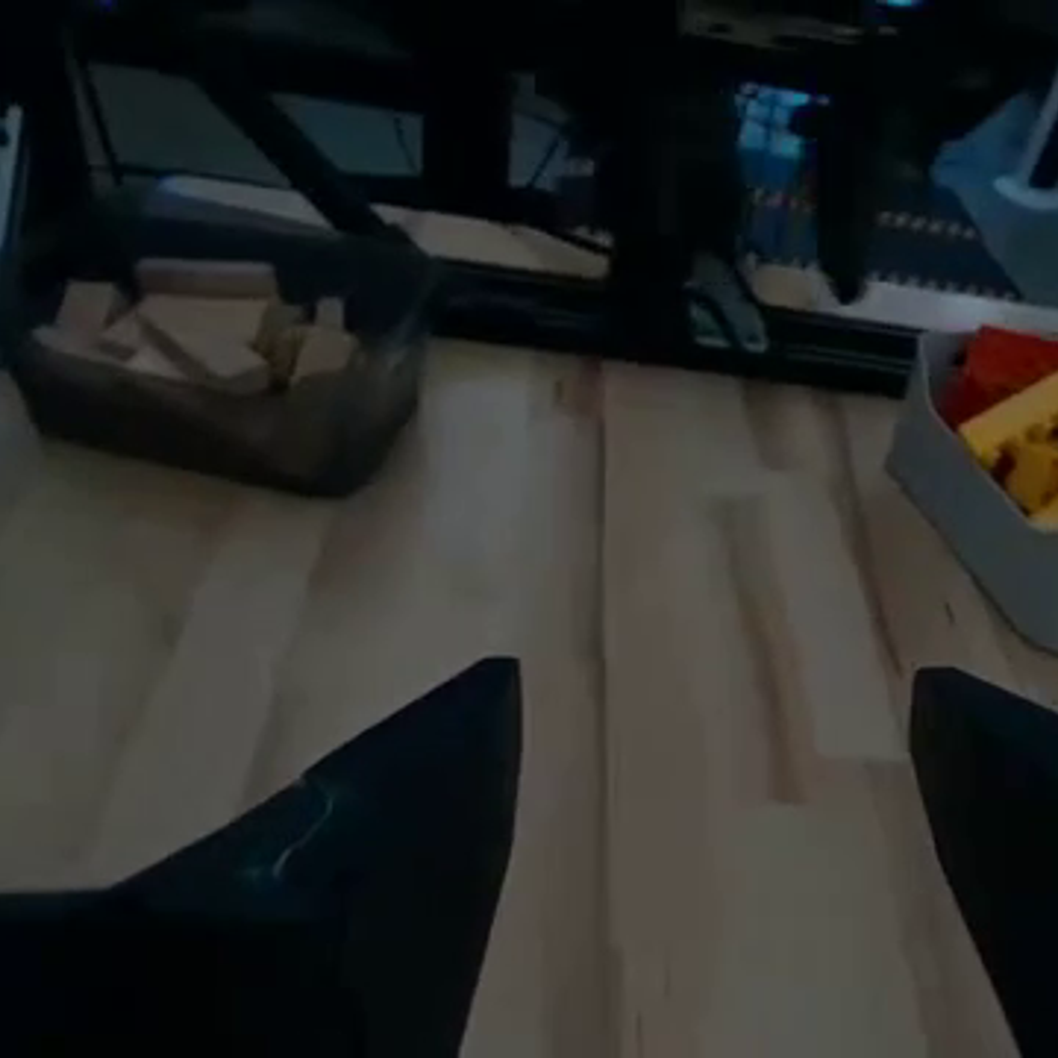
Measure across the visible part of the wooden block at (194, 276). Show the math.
Real span ≈ 8.0 cm
Edges: (136, 273), (273, 282)
Span in pixels = √((273 - 136)² + (282 - 273)²) = 137 px
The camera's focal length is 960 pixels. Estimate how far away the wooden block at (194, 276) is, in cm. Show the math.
Depth = focal length × real span / span in pixels = 960 × 8.0 / 137 = 56.1 cm
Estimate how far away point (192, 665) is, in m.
0.396
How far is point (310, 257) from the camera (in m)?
0.558
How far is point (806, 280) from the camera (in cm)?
76.9
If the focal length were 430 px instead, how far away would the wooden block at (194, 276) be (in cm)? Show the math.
Depth = focal length × real span / span in pixels = 430 × 8.0 / 137 = 25.1 cm
